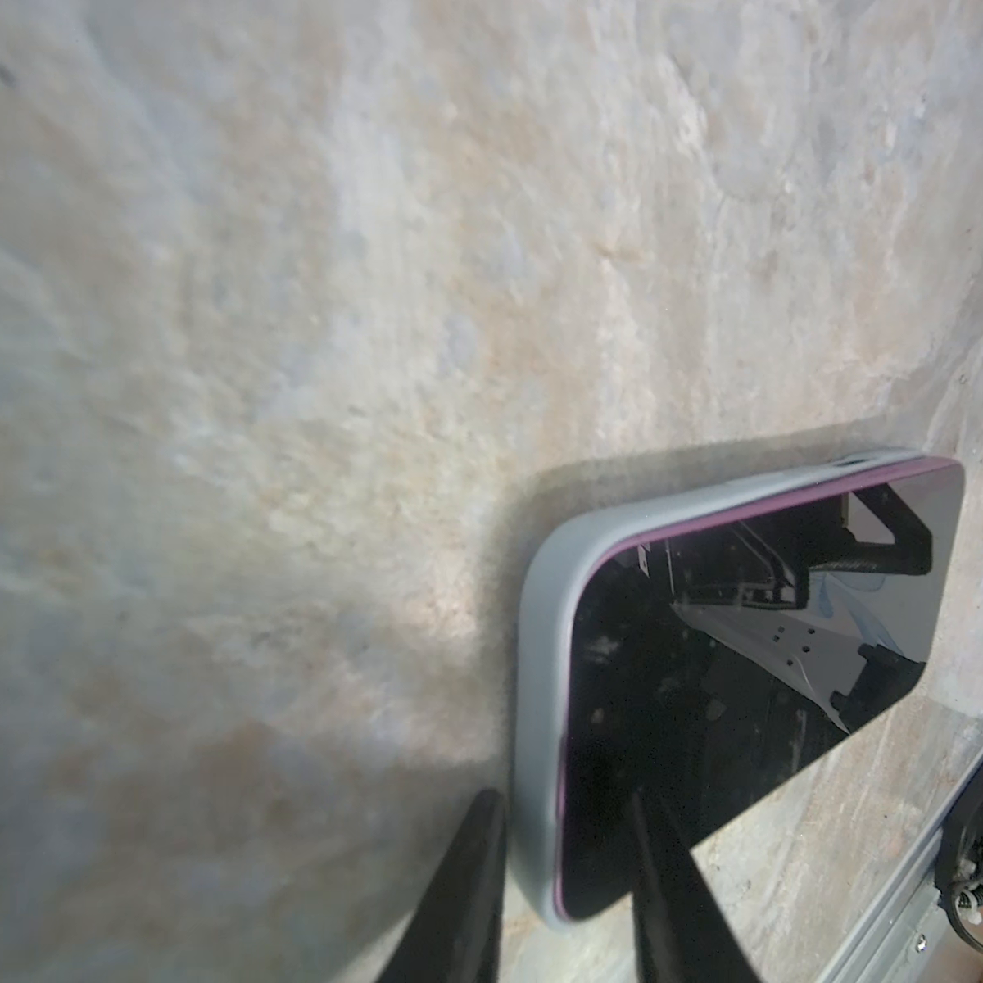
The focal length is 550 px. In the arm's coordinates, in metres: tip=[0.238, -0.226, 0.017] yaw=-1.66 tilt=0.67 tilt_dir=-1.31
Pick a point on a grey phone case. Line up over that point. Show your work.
Grey phone case: at (537, 681)
Where the gripper would land: (561, 822)
Error right in the picture ≈ -0.003 m
Error up in the picture ≈ 0.026 m
Picture right, in the arm's axes = (cos(yaw), sin(yaw)) = (cos(-1.66), sin(-1.66)) = (-0.089, -0.996)
Picture up, in the arm's axes = (-sin(yaw), cos(yaw)) = (0.996, -0.089)
Move = error right × picture right + error up × picture up = -0.003 × (-0.089, -0.996) + 0.026 × (0.996, -0.089) = (0.026, 0.001) m
New position = tip + move = (0.238, -0.226) + (0.026, 0.001) = (0.264, -0.225) m
Distance to move = √(0.026² + 0.001²) = 0.026 m
Lined up already (within 0.02 m)? 0.026 ≥ 0.02, so no
